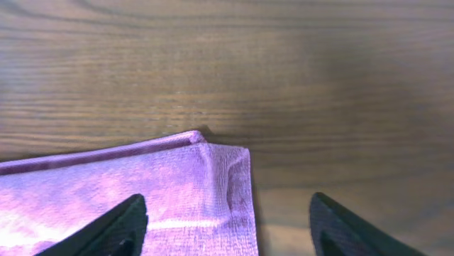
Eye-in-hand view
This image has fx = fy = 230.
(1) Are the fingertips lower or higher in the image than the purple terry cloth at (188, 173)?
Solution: The fingertips are lower in the image.
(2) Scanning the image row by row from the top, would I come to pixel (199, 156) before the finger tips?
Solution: Yes.
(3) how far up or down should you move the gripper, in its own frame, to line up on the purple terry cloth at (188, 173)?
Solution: The gripper should go 3.9 centimetres down.
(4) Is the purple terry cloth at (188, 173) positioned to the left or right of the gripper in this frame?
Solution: Left, no doubt.
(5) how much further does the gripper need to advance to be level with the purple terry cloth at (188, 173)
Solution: 7.9 centimetres more.
